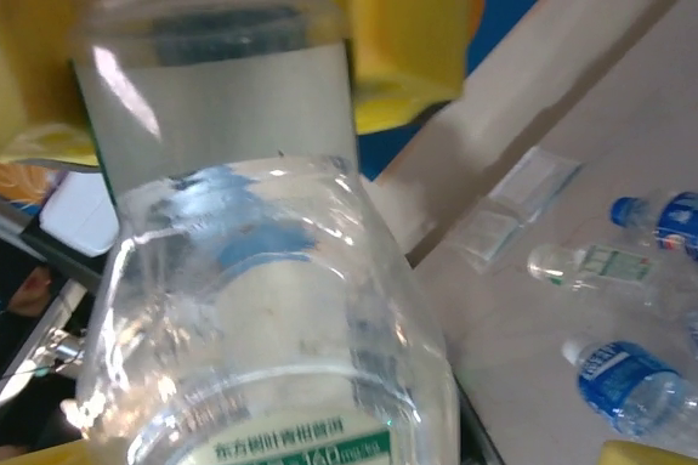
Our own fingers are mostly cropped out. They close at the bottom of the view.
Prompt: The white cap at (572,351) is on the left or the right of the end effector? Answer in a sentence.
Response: With the gripper as reference, the white cap at (572,351) sits to the right.

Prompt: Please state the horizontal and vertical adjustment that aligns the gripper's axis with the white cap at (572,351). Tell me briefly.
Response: Shift 188 mm right and 165 mm down.

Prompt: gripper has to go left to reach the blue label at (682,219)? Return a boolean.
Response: false

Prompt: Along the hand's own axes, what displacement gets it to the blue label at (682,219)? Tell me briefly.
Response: You'd move 269 mm right, 52 mm down and 314 mm forward.

